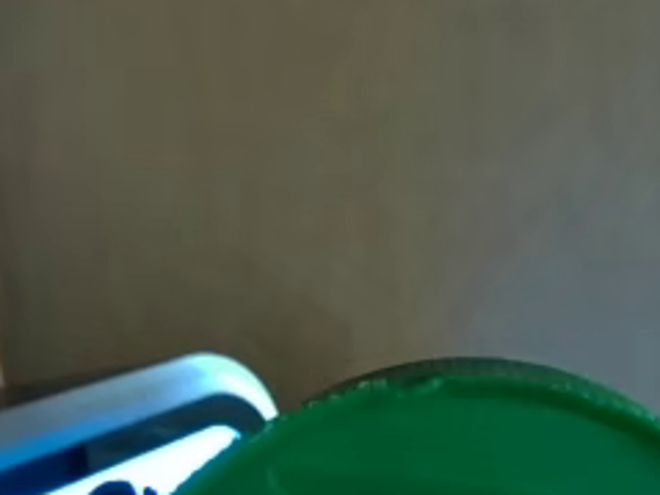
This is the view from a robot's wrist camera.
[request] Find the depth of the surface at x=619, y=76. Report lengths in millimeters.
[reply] roughly 206 millimeters
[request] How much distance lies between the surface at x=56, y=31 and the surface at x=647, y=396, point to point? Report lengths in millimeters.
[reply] roughly 185 millimeters
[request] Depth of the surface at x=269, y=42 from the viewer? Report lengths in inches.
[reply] roughly 9.3 inches
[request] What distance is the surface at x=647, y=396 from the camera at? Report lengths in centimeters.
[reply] roughly 20.8 centimeters
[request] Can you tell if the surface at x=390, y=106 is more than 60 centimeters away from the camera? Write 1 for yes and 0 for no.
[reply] 0
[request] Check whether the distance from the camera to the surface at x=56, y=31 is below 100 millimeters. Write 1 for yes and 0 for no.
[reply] 0
